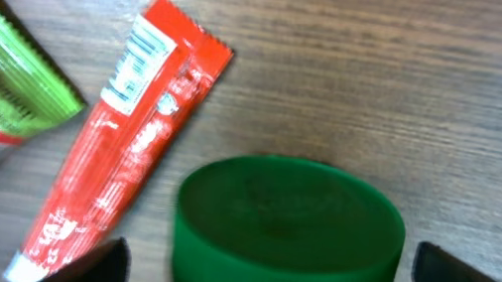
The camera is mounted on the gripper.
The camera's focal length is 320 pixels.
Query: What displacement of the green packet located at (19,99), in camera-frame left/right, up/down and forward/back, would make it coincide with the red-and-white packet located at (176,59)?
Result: 6.1 centimeters right, then 1.4 centimeters up, then 0.4 centimeters back
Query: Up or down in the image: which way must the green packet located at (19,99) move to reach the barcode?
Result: up
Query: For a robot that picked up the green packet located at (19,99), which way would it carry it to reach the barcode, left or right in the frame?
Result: right
